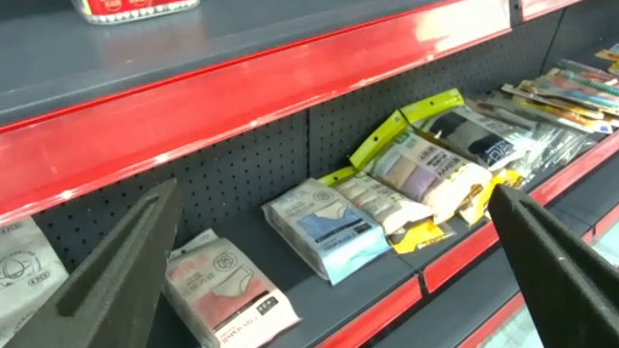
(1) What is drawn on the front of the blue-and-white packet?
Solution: It has a line drawing that looks like a pair of underpants.
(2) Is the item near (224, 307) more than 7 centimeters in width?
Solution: Yes.
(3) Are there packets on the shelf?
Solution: Yes, several packets are lying on the shelf.
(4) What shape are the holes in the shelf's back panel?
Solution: The holes look small and round.
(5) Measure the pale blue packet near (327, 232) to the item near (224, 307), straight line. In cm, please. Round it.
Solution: 20 centimeters.
